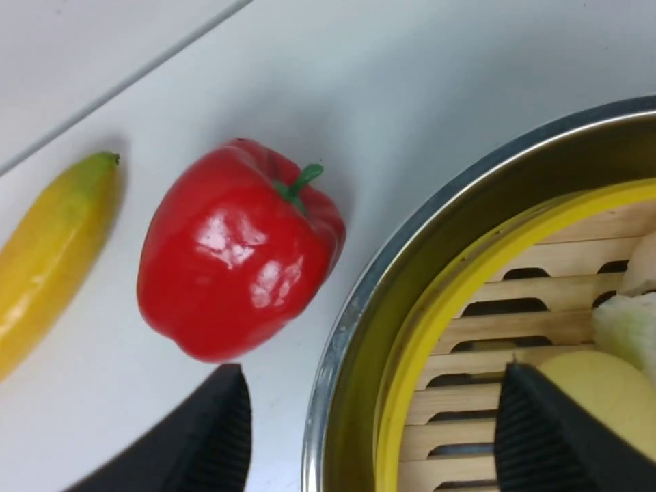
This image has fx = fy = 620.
The real-world width of the red pepper is close to 3 inches.
The distance between the lens and the red pepper is 9 inches.
The estimated distance from the yellow bun near (596, 378) to the red pepper near (247, 229) is 5 inches.
